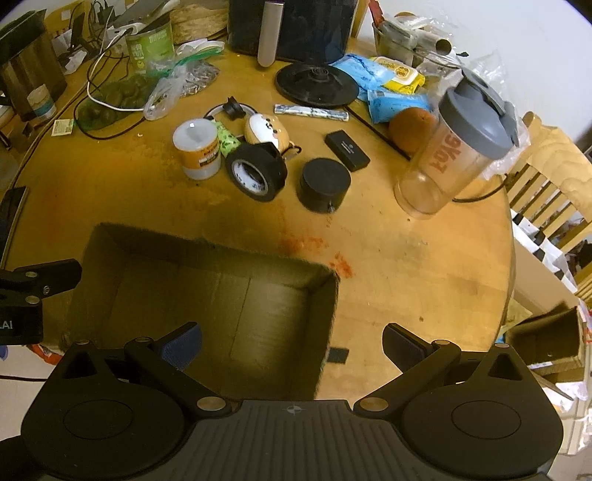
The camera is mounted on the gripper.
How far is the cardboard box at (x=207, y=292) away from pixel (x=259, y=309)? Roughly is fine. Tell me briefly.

Straight line: 6 centimetres.

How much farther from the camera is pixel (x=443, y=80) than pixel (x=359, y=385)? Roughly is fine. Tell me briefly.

by 11 centimetres

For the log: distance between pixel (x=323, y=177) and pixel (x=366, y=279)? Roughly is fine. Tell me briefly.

Roughly 13 centimetres.

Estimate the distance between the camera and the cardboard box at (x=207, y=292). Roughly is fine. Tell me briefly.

Roughly 28 centimetres.

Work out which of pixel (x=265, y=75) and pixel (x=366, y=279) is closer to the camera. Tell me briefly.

That would be pixel (x=366, y=279).

